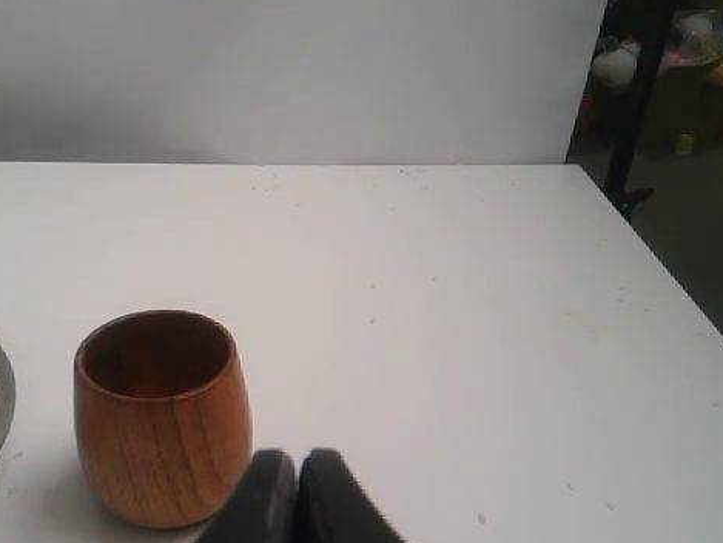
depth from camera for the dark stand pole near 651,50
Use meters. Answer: 0.691 m
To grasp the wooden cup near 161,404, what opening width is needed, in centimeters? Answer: 7.4 cm
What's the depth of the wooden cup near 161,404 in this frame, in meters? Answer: 0.300 m
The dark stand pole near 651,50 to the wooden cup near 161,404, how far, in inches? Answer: 24.1 in
